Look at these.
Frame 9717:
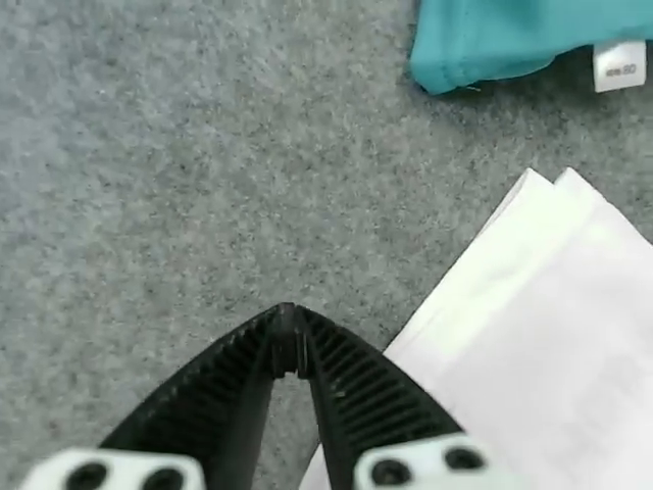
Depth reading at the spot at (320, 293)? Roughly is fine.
0.17 m
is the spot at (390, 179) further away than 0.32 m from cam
no
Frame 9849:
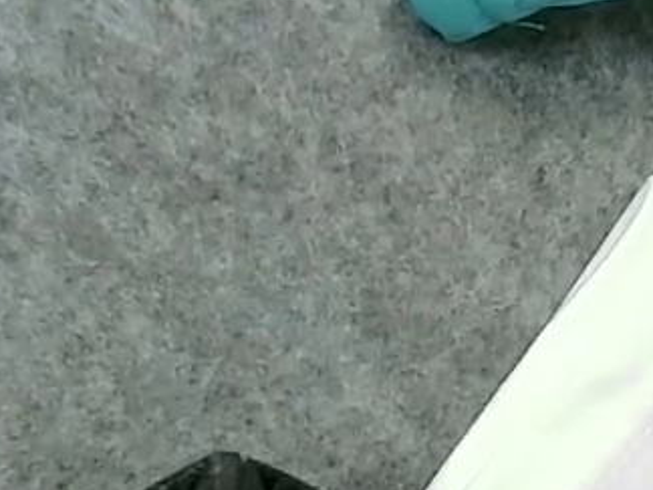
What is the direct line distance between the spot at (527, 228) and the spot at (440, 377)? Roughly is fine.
0.03 m
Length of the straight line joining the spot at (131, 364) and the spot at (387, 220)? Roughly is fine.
0.05 m
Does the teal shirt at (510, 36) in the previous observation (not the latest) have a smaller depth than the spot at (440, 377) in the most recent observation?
yes
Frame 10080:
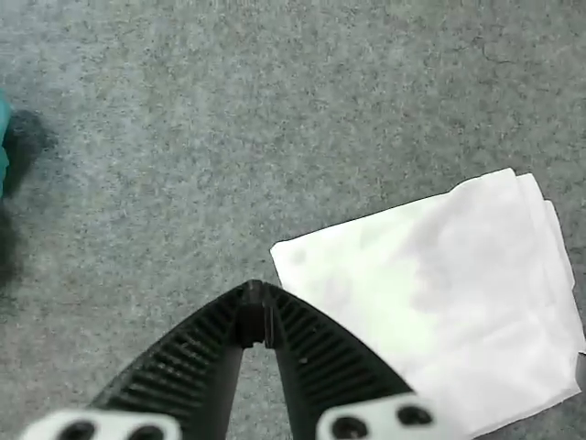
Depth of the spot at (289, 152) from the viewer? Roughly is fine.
0.28 m
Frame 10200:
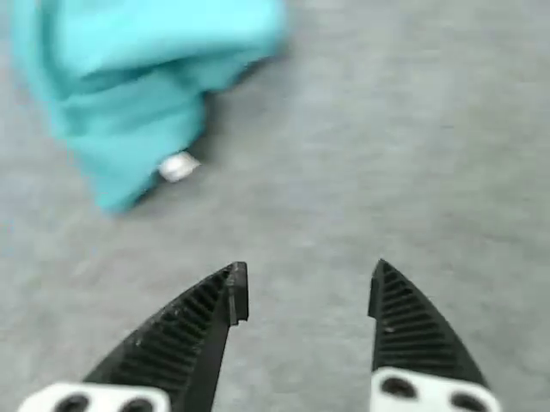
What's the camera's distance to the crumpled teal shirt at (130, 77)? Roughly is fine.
0.23 m
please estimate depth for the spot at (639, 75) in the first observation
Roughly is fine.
0.14 m
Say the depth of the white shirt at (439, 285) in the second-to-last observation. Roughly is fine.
0.27 m
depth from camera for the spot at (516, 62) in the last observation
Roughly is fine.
0.25 m
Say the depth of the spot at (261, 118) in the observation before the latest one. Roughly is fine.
0.28 m
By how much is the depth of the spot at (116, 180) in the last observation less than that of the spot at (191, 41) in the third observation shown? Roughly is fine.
0.05 m
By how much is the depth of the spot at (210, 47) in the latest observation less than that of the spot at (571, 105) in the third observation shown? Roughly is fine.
0.06 m
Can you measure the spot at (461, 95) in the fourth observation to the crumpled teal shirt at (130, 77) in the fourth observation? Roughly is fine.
0.21 m
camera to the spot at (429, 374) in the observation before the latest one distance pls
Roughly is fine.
0.27 m
